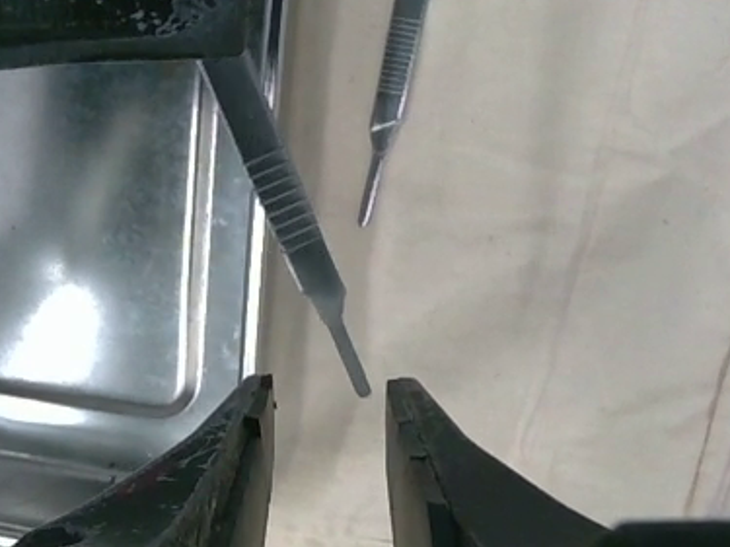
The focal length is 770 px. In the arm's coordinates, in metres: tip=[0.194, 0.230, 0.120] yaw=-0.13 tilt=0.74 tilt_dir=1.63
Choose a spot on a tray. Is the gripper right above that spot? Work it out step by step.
Tray: at (78, 234)
Where the gripper would land: (386, 302)
Offset right in the image ≈ -0.106 m
Offset up in the image ≈ 0.019 m
Image right, in the arm's axes = (cos(yaw), sin(yaw)) = (cos(-0.13), sin(-0.13)) = (0.992, -0.130)
Image up, in the arm's axes = (-sin(yaw), cos(yaw)) = (0.130, 0.992)
Move = offset right · image right + offset up · image up = -0.106 · (0.992, -0.130) + 0.019 · (0.130, 0.992) = (-0.103, 0.033) m
Target = tip + move = (0.194, 0.230) + (-0.103, 0.033) = (0.091, 0.263) m
Distance to move = √((-0.103)² + 0.033²) = 0.108 m
Lined up (within 0.02 m)? 0.108 ≥ 0.02, so no
